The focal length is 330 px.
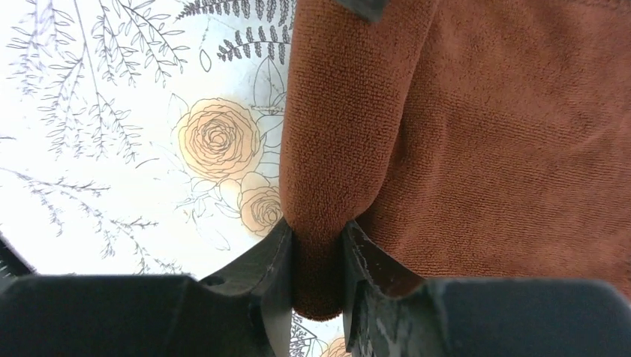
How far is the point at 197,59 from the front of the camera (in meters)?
0.145

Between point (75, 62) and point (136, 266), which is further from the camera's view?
point (136, 266)

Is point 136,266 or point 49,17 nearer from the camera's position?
point 49,17

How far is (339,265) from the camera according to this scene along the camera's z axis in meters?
0.127

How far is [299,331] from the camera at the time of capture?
0.597ft

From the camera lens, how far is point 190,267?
16.8cm

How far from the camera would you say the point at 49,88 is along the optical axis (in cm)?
14.3

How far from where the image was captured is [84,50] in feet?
0.462

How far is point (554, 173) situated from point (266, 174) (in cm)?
14.0

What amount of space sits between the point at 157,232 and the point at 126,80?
7.3cm

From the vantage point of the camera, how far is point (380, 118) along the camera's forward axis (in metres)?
0.115

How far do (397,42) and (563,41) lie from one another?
0.088 m

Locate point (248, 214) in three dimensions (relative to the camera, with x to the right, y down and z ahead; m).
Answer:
(-0.033, 0.018, 0.164)

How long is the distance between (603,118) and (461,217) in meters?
0.081

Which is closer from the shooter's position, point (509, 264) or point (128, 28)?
point (128, 28)

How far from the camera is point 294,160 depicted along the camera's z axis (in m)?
0.117

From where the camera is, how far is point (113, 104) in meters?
0.147

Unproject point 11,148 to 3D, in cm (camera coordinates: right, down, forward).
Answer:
(-13.8, -1.4, 14.8)

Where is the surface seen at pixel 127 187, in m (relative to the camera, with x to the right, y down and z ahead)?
(-0.090, 0.005, 0.156)

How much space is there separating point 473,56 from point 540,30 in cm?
3.1

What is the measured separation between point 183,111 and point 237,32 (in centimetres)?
4.3
